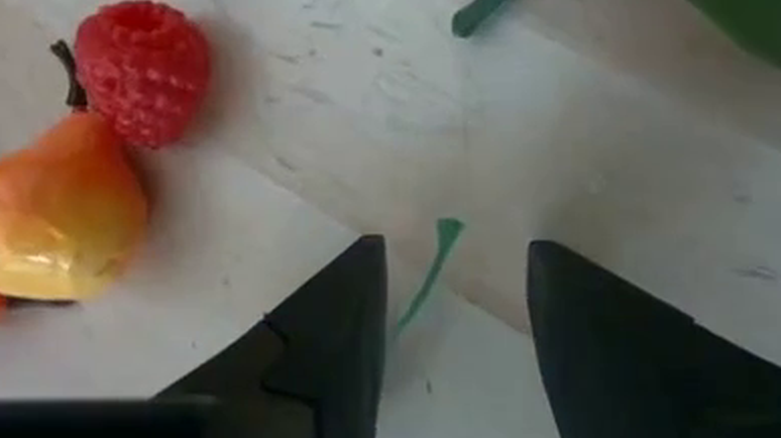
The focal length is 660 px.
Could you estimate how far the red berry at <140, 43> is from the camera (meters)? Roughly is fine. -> 0.11 meters.
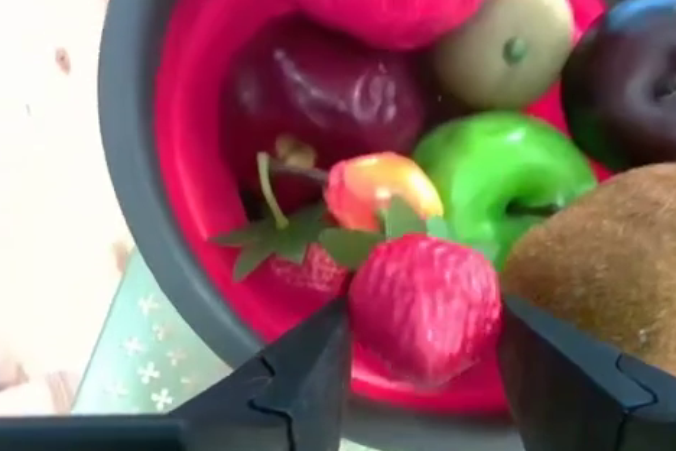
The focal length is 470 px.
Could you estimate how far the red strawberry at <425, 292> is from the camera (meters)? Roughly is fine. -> 0.09 meters.
